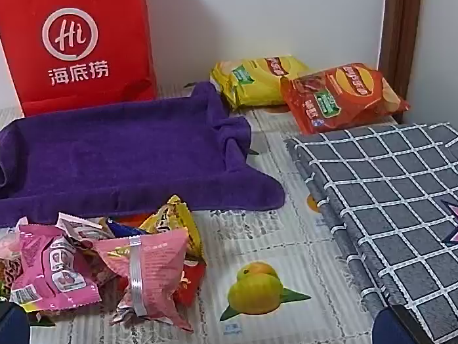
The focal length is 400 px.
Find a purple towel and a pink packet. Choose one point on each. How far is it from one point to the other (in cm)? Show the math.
Purple towel: pixel (115, 159), depth: about 54.9 cm
Pink packet: pixel (147, 259), depth: about 32.8 cm
Offset across the image: about 12.5 cm
Depth offset = 54.9 - 32.8 = 22.1 cm
Distance = sqrt(offset across the image^2 + depth offset^2) = sqrt(12.5^2 + 22.1^2) = 25.4 cm
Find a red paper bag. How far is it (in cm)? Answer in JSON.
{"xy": [71, 14], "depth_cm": 52.1}
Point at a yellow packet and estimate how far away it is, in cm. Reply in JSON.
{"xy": [246, 81], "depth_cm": 61.9}
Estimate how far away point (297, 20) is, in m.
0.694
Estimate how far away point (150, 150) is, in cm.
56.0
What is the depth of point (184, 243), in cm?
34.3
